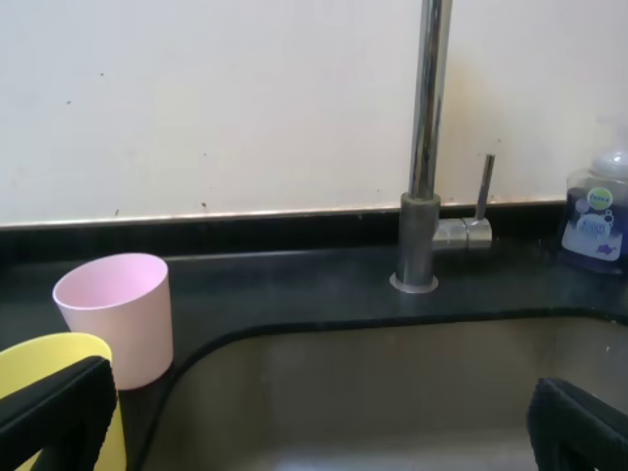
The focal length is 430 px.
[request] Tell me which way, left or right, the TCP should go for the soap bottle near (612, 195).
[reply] right
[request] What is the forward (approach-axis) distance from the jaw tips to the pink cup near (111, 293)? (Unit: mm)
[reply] approximately 201 mm
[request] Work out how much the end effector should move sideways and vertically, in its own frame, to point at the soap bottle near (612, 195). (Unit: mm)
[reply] right: 283 mm, down: 85 mm
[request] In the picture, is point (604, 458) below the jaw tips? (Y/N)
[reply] Y
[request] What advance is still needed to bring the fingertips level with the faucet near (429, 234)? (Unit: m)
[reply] approximately 0.286 m
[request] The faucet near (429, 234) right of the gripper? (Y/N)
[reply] Y
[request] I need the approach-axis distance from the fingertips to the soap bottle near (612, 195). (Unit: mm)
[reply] approximately 329 mm
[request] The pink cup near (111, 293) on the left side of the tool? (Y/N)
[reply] Y
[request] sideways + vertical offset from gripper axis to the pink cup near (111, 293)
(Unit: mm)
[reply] left: 167 mm, down: 119 mm
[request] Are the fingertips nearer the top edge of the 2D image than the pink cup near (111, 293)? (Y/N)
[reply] N
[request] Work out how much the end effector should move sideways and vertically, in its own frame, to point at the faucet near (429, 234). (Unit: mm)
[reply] right: 96 mm, down: 109 mm
